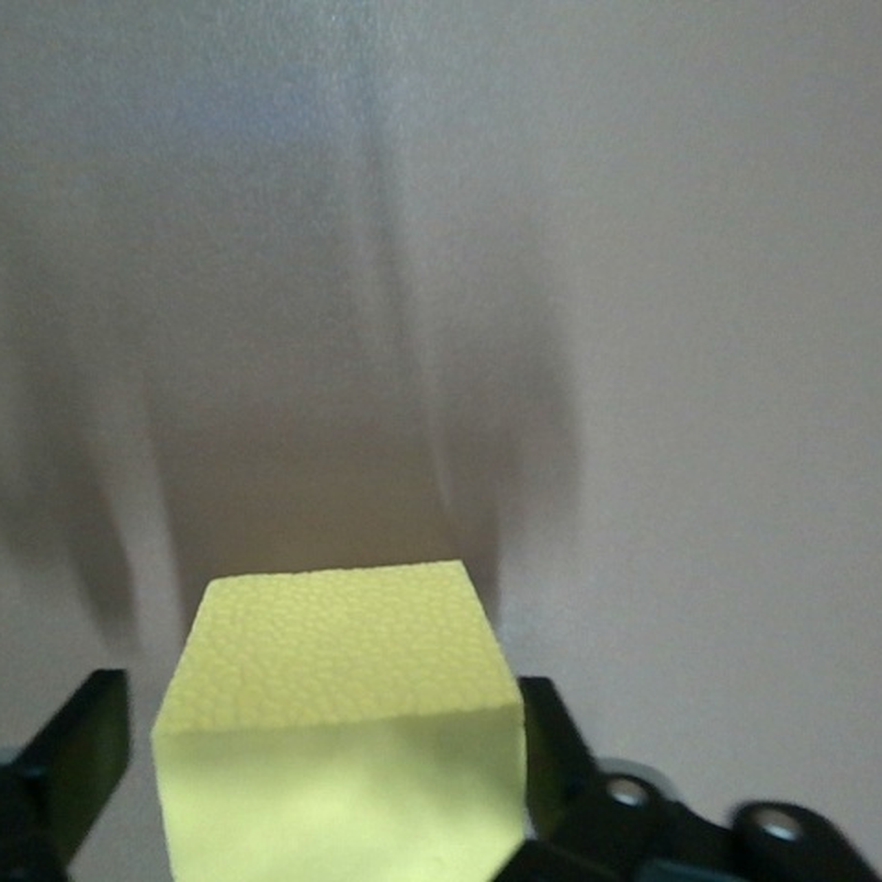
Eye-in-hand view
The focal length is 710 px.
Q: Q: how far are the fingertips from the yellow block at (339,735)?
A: About 5.5 cm straight-line.
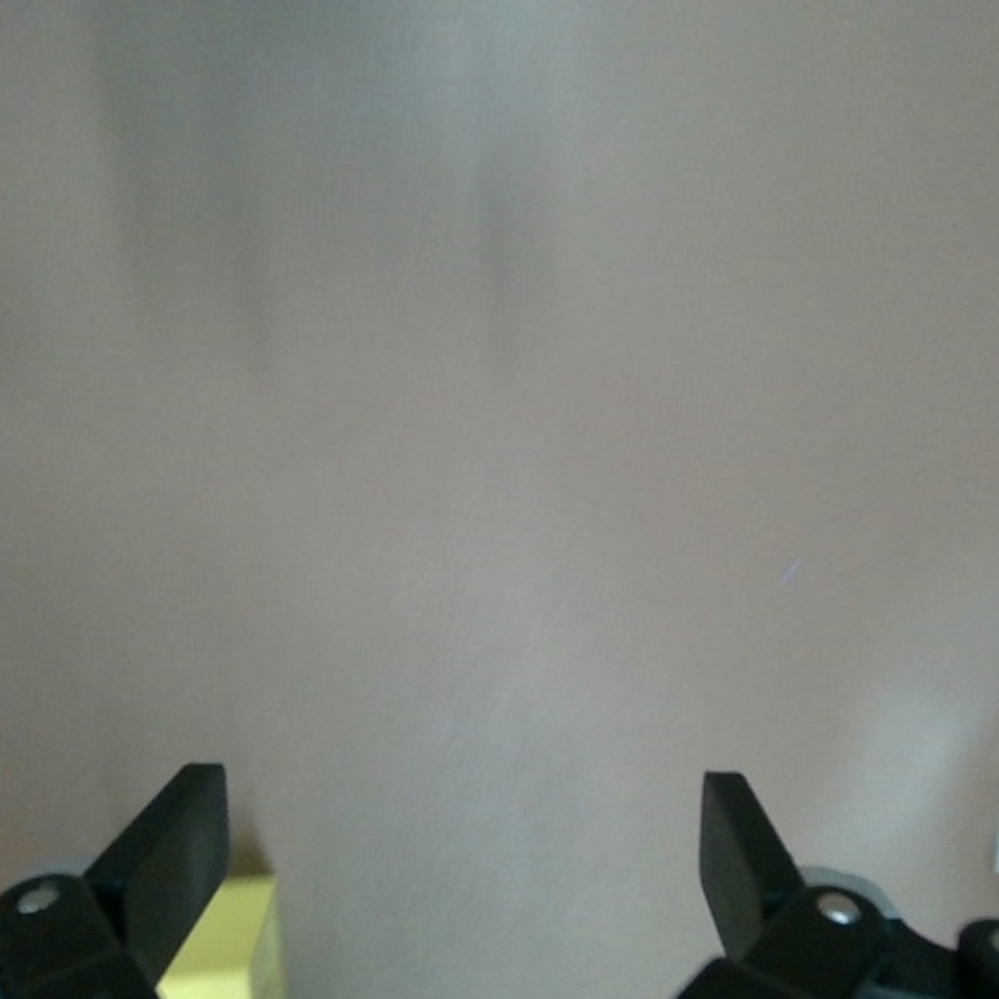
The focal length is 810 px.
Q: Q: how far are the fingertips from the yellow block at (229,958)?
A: About 22.4 cm straight-line.
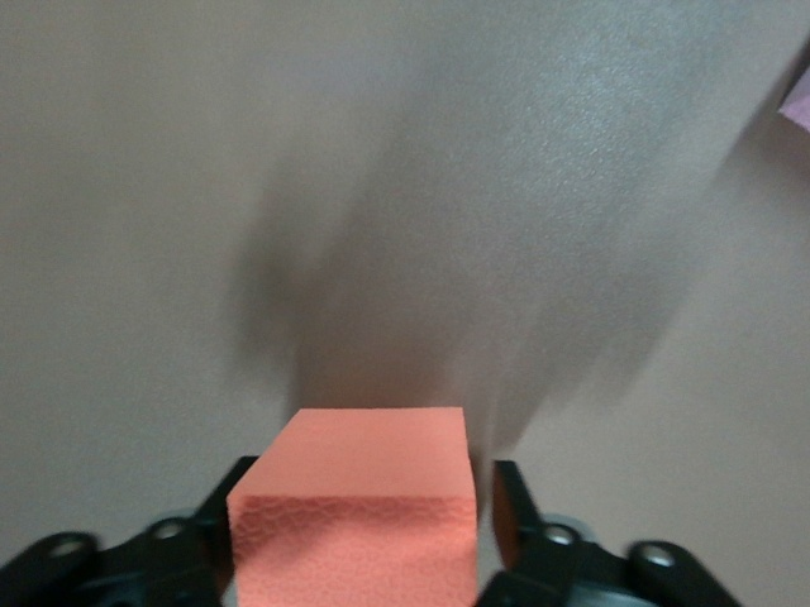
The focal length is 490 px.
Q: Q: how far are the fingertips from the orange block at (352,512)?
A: About 5.3 cm straight-line.
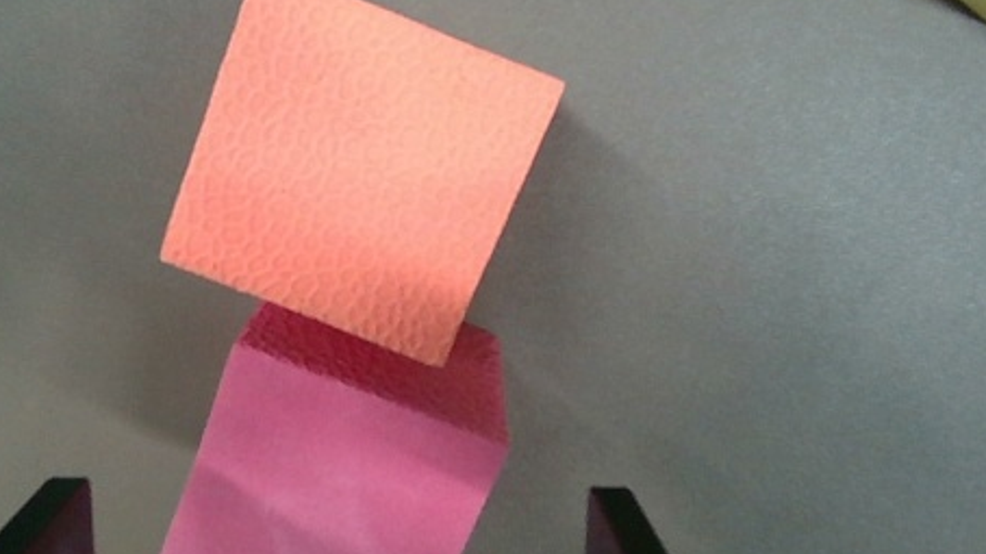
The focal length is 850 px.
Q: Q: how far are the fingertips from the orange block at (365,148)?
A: About 7.4 cm straight-line.
